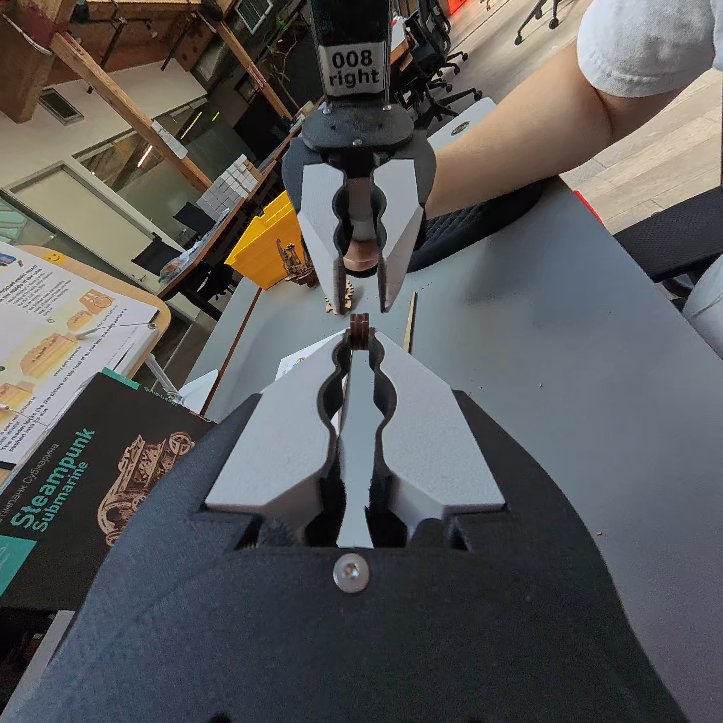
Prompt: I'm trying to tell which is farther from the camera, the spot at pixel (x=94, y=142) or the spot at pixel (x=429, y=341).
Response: The spot at pixel (x=94, y=142), by depth.

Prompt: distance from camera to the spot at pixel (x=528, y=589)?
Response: Its depth is about 1.9 inches.

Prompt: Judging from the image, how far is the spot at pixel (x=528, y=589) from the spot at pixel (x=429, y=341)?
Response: Looks like 10.2 inches.

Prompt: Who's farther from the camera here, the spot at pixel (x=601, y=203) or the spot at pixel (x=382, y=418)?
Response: The spot at pixel (x=601, y=203), it's more distant.

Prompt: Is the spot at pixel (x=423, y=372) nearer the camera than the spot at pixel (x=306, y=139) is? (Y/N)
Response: Y

